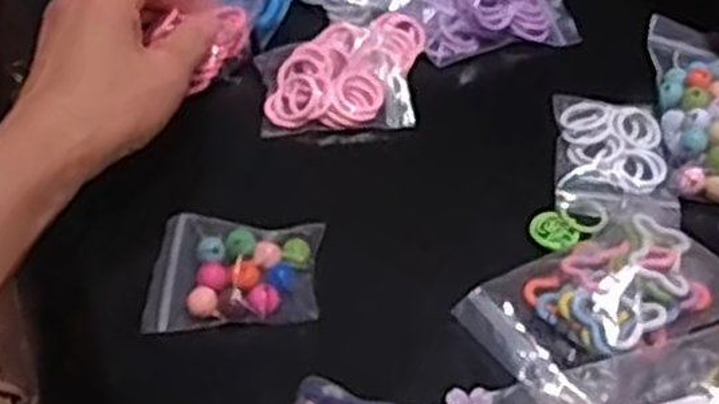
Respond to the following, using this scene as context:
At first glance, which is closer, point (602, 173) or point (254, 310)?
point (254, 310)

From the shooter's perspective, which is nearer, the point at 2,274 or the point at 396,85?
the point at 2,274

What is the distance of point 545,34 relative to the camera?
543mm

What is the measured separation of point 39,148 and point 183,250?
0.075 meters

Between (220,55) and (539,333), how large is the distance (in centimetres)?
22.2

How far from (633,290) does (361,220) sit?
1.077ft

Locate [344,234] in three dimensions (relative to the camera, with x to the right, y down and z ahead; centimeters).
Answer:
(-1.1, 2.4, 72.6)

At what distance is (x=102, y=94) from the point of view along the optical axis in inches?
16.80

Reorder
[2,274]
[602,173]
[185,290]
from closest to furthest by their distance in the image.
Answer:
[2,274] → [185,290] → [602,173]

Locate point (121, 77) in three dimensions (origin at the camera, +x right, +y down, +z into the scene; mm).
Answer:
(-104, -55, 433)

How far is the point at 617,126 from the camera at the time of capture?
49.5cm

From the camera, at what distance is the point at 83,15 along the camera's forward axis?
444 millimetres

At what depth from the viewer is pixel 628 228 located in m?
0.446

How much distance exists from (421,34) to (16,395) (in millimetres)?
373

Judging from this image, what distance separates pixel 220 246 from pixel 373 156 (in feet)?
0.920

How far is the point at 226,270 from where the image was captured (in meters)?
0.430

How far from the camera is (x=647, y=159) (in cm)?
48.5

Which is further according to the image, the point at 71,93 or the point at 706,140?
the point at 706,140

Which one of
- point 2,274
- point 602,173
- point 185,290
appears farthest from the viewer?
point 602,173

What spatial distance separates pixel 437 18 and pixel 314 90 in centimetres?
8.5

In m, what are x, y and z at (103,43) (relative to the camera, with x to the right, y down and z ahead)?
(-0.113, -0.070, 0.439)

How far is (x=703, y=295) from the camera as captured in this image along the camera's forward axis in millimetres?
433

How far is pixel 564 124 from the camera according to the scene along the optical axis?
499mm
